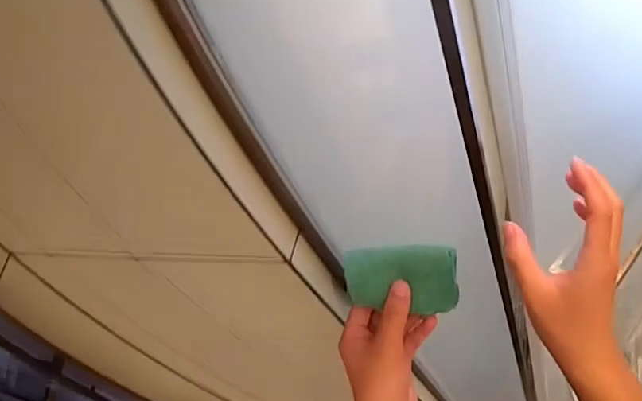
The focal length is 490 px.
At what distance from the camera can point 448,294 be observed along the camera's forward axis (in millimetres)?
404

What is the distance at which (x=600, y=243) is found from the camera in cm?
30.0

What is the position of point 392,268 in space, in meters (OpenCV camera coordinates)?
(0.061, 0.058, 0.415)

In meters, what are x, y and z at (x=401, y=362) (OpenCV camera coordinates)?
(0.063, 0.136, 0.392)

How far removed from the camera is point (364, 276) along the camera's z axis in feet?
1.37

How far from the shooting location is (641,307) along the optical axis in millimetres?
1311

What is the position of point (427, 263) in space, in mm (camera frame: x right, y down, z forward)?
(89, 53, 403)

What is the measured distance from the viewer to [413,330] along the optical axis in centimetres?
44.2

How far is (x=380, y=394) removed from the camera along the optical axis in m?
0.38

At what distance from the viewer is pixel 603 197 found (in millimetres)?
300

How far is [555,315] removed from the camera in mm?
313

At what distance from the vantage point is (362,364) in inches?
15.98
